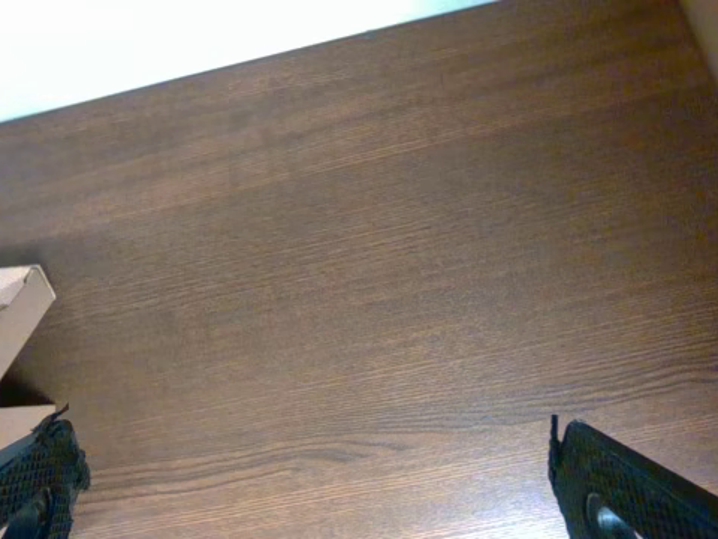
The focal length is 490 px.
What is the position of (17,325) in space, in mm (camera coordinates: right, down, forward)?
(-301, 50, 402)

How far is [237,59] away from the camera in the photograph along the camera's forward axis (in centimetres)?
51.8

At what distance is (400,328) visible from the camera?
0.455 m

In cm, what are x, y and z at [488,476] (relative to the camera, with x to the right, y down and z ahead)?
(11.0, 17.8, 42.6)

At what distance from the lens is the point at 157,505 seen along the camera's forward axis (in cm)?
42.1

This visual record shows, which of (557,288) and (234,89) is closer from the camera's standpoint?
(557,288)

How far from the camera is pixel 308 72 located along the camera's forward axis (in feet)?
1.699

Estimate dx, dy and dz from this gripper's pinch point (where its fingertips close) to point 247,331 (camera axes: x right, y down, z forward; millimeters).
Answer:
(-99, 25, 361)

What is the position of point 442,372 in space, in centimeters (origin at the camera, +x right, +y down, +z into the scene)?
(7.4, 9.3, 44.6)

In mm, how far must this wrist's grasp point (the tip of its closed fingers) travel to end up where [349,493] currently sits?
366

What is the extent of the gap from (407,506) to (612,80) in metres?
0.460

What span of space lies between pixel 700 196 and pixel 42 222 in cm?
65.6

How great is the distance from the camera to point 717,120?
1.641 ft

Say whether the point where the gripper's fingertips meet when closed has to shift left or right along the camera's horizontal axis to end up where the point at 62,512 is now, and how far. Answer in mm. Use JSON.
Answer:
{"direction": "left", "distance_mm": 46}

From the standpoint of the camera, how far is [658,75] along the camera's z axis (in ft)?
1.681

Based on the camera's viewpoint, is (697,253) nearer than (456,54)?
Yes

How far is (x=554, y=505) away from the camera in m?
0.421

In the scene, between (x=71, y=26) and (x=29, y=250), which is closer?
(x=71, y=26)

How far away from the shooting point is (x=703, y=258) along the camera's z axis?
1.538ft

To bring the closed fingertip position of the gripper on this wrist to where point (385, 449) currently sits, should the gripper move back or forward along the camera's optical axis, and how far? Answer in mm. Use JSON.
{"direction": "forward", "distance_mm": 337}

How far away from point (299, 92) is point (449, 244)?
22.6cm

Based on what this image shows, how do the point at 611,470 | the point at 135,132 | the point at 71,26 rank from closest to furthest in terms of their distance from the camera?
1. the point at 611,470
2. the point at 71,26
3. the point at 135,132

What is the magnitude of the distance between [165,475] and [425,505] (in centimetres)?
23.3

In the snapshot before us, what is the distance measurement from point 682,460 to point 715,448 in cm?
2.9

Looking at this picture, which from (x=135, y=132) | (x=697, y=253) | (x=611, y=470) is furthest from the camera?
(x=135, y=132)

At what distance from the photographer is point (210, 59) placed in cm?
50.8

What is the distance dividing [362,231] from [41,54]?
1.173 feet
